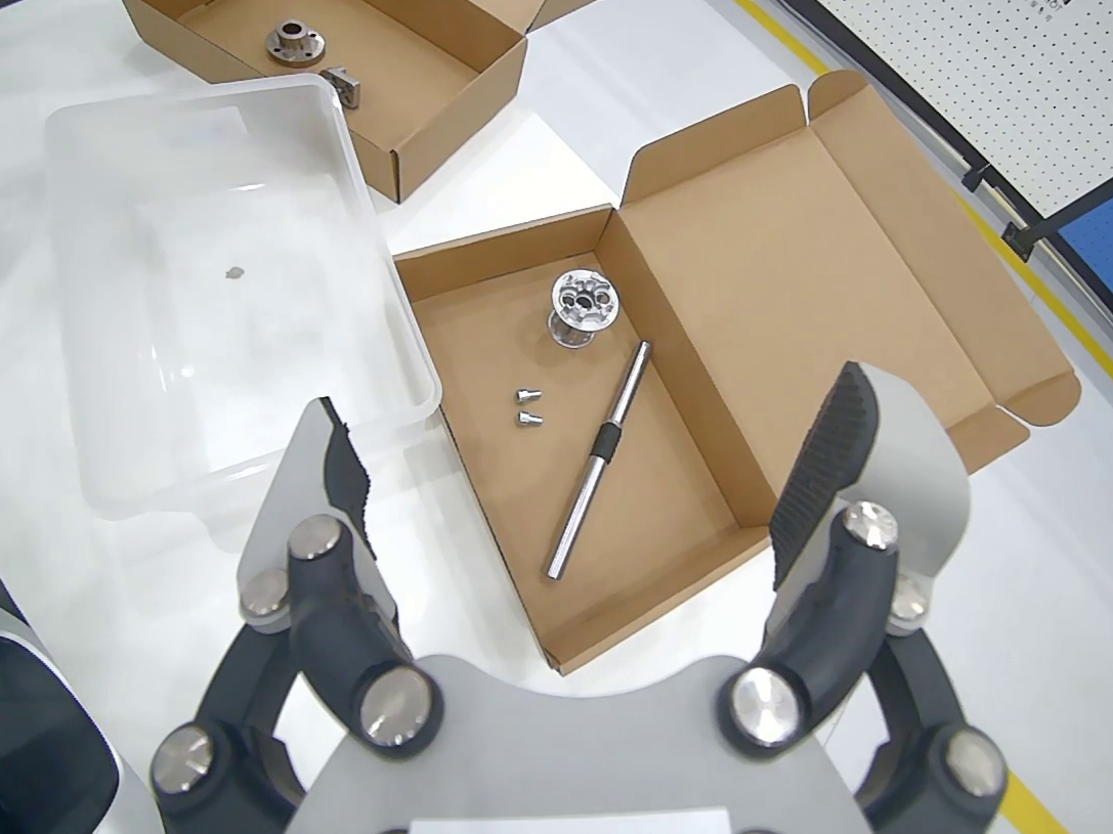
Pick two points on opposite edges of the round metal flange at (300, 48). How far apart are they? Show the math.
Real size ≈ 5.0 cm
Opposite edges: (273, 30), (318, 60)
Size in the image = √((318 − 273)² + (60 − 30)²) = 54 px
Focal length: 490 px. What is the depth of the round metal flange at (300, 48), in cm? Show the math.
Depth = focal length × real size ÷ size in the image = 490 × 5.0 ÷ 54 = 45.4 cm
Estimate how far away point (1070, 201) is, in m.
1.51
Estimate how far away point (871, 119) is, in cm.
44.4
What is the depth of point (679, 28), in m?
1.60
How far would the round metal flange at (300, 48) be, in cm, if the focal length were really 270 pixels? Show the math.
Depth = focal length × real size ÷ size in the image = 270 × 5.0 ÷ 54 = 25.0 cm
